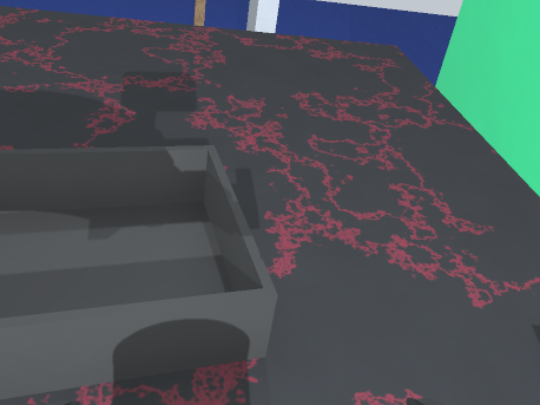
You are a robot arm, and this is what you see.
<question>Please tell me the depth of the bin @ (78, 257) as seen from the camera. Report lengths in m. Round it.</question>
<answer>0.42 m</answer>
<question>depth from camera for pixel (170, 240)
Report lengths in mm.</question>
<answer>455 mm</answer>
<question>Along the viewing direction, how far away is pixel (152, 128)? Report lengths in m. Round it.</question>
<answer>0.61 m</answer>
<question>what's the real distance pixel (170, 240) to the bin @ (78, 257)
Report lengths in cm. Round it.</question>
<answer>7 cm</answer>
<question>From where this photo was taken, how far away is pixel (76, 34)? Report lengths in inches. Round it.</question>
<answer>32 in</answer>
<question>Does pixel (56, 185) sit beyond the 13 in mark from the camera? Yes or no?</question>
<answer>yes</answer>
